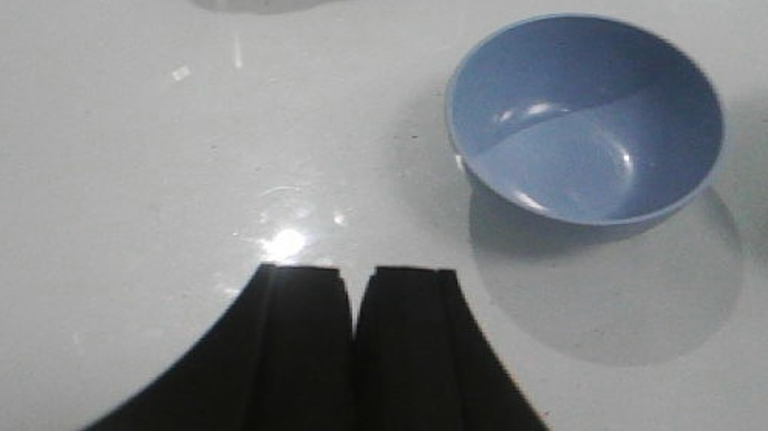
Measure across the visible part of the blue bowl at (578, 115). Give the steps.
True size: about 13.1 cm
Edge pixels: (447, 120), (722, 120)
Size in pixels = 722 - 447 = 275 px
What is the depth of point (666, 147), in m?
0.393
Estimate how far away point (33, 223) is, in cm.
42.4
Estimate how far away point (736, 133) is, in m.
0.428
